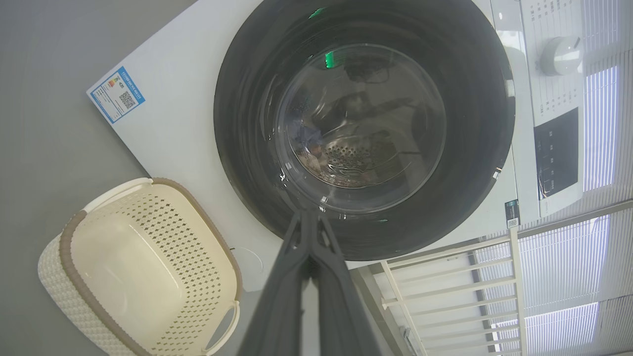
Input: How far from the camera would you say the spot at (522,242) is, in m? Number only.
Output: 1.277
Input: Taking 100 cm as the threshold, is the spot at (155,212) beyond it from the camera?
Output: no
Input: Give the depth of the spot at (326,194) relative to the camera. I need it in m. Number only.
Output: 0.481
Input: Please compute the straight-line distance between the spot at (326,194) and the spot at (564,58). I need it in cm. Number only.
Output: 42.5
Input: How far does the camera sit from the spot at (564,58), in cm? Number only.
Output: 32.6
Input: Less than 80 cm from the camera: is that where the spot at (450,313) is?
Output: no
